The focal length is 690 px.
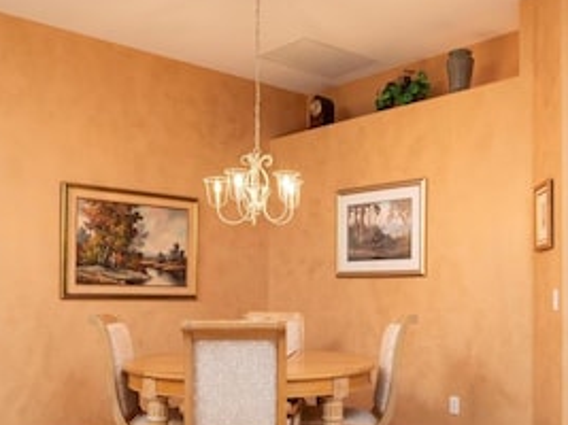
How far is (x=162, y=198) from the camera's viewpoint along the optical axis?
525 cm

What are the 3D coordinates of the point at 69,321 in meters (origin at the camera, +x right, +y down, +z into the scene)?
(-1.46, 0.76, 4.72)

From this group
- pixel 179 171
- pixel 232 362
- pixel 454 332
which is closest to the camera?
pixel 232 362

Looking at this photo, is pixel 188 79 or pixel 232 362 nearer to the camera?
pixel 232 362

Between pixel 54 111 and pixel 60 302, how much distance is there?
1.29 m

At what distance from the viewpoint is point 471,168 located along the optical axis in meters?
4.49

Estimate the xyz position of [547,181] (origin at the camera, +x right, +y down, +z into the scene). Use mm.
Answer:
(1457, -164, 3751)

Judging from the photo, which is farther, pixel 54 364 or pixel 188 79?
pixel 188 79

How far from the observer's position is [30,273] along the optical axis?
461cm

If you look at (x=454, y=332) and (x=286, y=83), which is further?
(x=286, y=83)

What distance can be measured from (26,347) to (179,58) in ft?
7.90

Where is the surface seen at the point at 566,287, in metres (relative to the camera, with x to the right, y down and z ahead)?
(1.44, 0.39, 3.40)

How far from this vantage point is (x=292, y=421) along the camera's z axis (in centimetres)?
330

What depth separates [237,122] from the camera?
5.77 meters

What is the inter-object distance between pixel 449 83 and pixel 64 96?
2644 millimetres

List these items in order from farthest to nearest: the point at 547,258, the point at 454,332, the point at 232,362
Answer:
the point at 454,332, the point at 547,258, the point at 232,362

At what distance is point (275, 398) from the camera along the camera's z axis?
286 cm

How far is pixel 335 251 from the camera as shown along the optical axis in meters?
5.34

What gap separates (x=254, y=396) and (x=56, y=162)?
263 cm

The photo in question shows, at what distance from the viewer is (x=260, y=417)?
9.39 feet

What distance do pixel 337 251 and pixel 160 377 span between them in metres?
2.46

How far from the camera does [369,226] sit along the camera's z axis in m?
5.08

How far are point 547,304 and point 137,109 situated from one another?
10.5 ft
